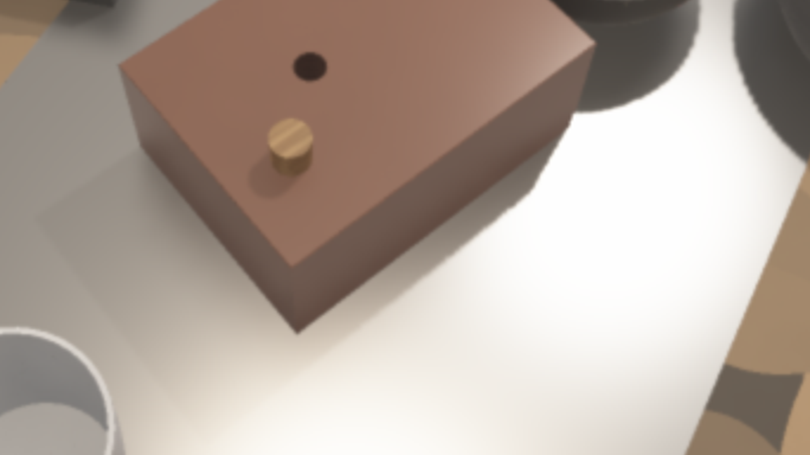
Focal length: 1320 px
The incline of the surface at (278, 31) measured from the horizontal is 0°.
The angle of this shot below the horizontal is 65°.
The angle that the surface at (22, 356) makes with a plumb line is 3°.
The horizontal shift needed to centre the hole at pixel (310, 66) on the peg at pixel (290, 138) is 4 centimetres.
